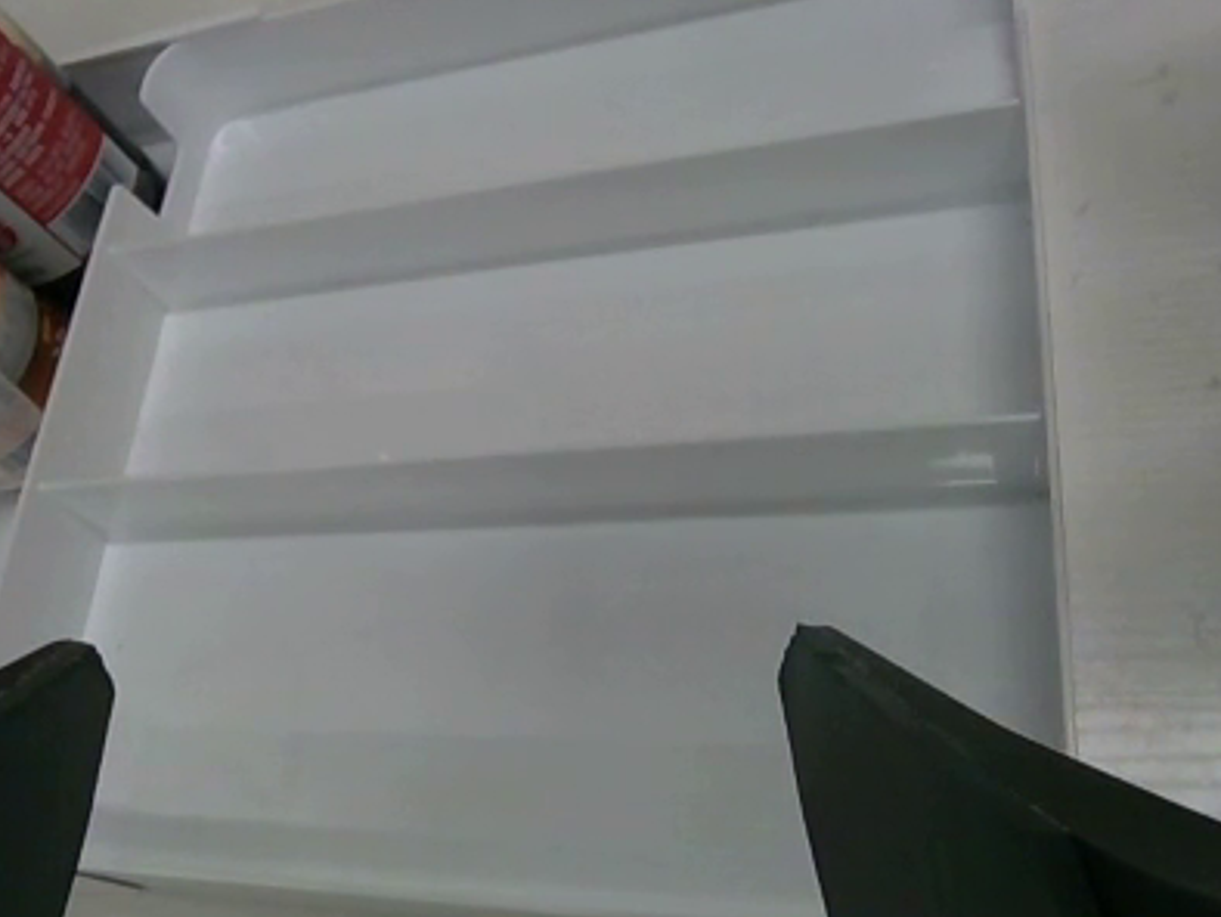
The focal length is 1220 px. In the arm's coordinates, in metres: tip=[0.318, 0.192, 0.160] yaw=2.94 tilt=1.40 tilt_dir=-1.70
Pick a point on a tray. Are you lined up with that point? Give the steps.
Tray: pixel (562, 339)
Going straight down, the gripper lands at: (732, 881)
Error right in the image ~ -0.028 m
Error up in the image ~ 0.145 m
Image right, in the arm's axes = (cos(yaw), sin(yaw)) = (cos(2.94), sin(2.94)) = (-0.980, 0.200)
Image up, in the arm's axes = (-sin(yaw), cos(yaw)) = (-0.200, -0.980)
Move = error right * image right + error up * image up = -0.028 * (-0.980, 0.200) + 0.145 * (-0.200, -0.980) = (-0.002, -0.148) m
Goal = tip + move = (0.318, 0.192) + (-0.002, -0.148) = (0.316, 0.044) m
Distance to move = sqrt((-0.002)**2 + (-0.148)**2) = 0.148 m
Lined up (within 0.02 m)? 0.148 >= 0.02, so no
